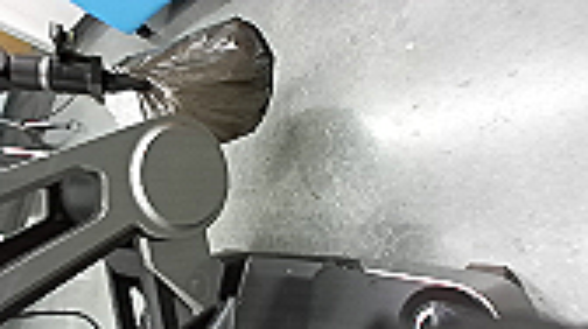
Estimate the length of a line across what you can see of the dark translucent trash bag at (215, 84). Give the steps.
Actual span ~ 27.5 cm
Endpoints: (145, 113), (272, 62)
Span in pixels = sqrt((272 - 145)**2 + (113 - 62)**2) = 137 px
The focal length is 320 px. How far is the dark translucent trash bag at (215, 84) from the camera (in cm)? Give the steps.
Distance = focal length * actual span / span in pixels = 320 * 27.5 / 137 = 64.2 cm
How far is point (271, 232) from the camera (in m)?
0.864
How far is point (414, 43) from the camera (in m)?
0.760
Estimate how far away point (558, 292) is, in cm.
48.7
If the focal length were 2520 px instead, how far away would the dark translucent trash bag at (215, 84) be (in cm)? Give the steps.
Distance = focal length * actual span / span in pixels = 2520 * 27.5 / 137 = 505.8 cm
